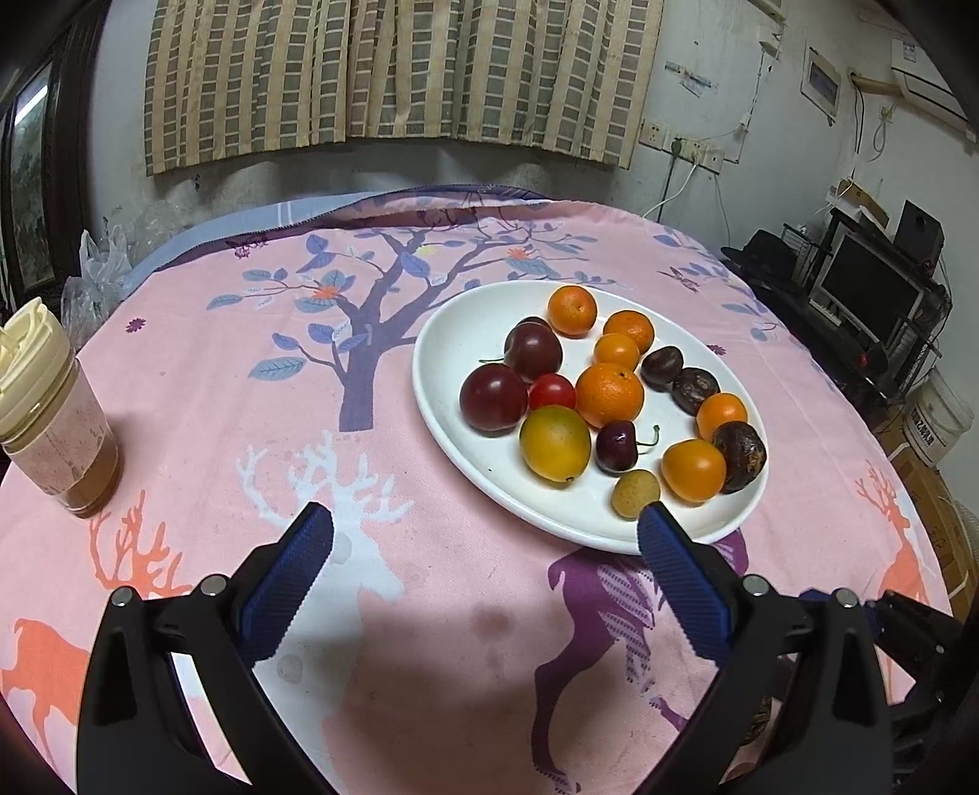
Question: Am I right that the yellow-green fruit at pixel <555, 440> is wider than 0.026m?
A. Yes
B. No
Answer: A.

Question: Please compute the straight-line distance between the red tomato at pixel <552, 390> and the yellow-green fruit at pixel <555, 440>.
A. 0.064m
B. 0.042m
Answer: B.

